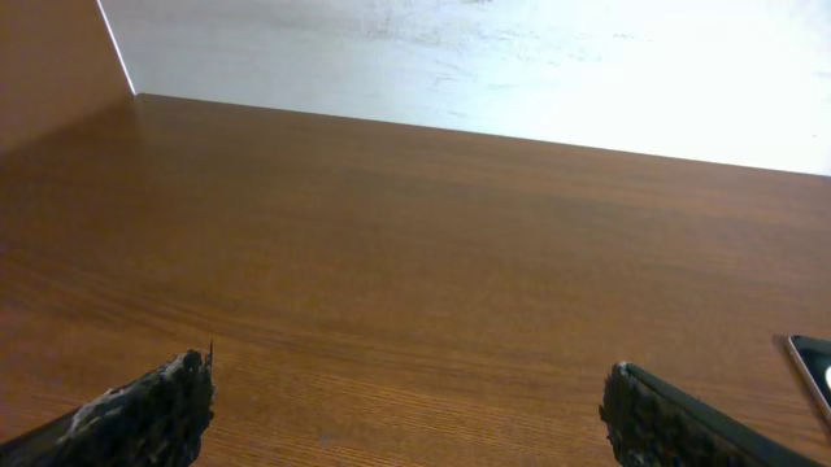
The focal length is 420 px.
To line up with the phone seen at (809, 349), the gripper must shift right.
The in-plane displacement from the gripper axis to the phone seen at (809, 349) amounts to 11.8 inches to the right and 5.8 inches down.
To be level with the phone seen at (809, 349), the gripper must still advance 6.9 inches.
